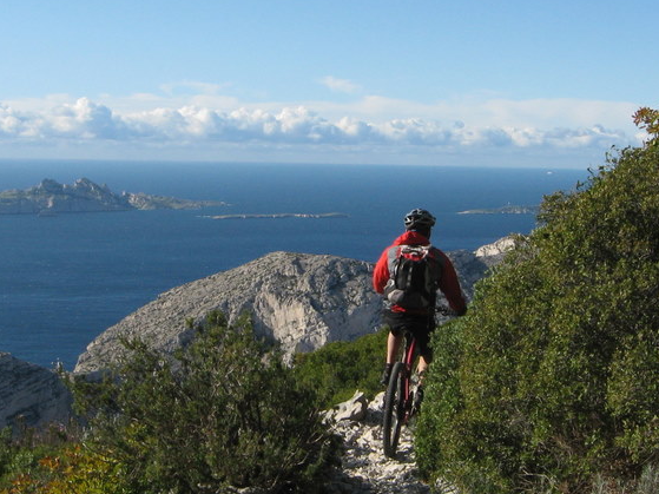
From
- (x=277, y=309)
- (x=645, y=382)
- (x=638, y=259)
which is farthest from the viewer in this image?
(x=277, y=309)

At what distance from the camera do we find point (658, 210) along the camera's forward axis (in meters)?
7.18

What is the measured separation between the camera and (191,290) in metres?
63.9

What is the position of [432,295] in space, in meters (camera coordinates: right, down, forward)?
(0.97, 0.46, 8.26)

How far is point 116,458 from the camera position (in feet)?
24.6

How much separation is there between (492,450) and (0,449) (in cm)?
1042

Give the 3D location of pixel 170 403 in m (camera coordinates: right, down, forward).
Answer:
(-1.41, 1.38, 7.50)

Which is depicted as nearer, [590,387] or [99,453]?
[590,387]

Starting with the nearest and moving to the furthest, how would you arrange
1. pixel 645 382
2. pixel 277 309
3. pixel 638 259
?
pixel 645 382 < pixel 638 259 < pixel 277 309

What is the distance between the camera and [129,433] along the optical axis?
296 inches

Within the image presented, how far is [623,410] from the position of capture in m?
5.70

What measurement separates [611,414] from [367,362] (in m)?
11.6

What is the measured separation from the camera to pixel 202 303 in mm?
60018

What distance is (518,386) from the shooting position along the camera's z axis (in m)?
6.21

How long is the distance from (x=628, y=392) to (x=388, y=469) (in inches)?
145

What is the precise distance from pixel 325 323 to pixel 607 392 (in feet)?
176

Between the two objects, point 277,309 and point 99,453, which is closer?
point 99,453

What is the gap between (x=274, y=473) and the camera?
725cm

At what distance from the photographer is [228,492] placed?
23.2ft

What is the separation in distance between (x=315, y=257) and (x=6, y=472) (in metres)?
52.8

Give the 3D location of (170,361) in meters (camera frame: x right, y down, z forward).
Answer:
(-1.56, 1.12, 8.30)

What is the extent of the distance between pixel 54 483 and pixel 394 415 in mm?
3501

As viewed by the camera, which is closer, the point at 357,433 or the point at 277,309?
the point at 357,433
